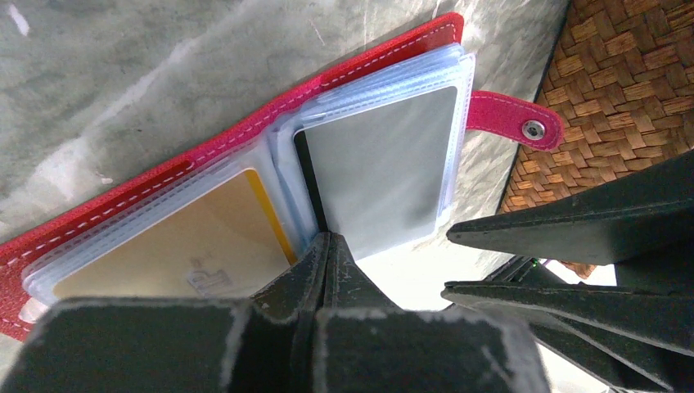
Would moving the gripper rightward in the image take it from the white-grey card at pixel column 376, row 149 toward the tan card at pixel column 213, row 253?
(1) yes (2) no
(2) no
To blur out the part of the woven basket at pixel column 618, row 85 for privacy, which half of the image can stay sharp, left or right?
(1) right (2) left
(2) left
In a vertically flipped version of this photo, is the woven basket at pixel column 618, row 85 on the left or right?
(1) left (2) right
(2) right
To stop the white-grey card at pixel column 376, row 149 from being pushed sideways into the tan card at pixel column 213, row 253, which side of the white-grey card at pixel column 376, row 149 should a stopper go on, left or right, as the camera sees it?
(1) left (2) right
(1) left
